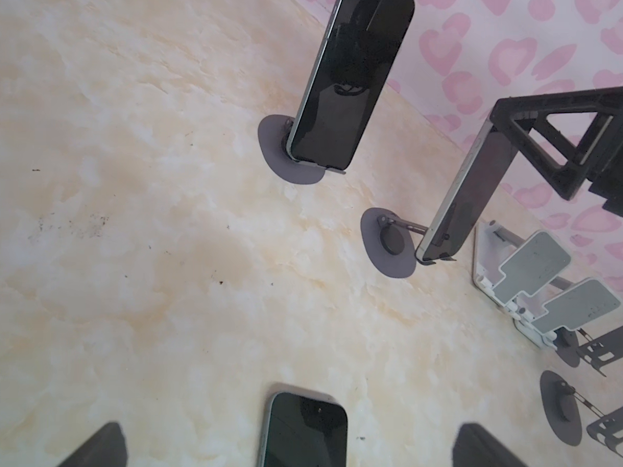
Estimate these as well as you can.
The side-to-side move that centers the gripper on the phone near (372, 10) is 0.07 m right.
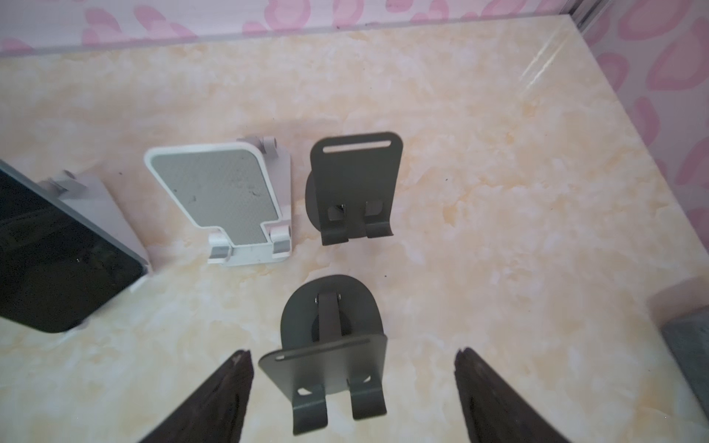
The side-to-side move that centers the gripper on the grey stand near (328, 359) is 0.01 m left.
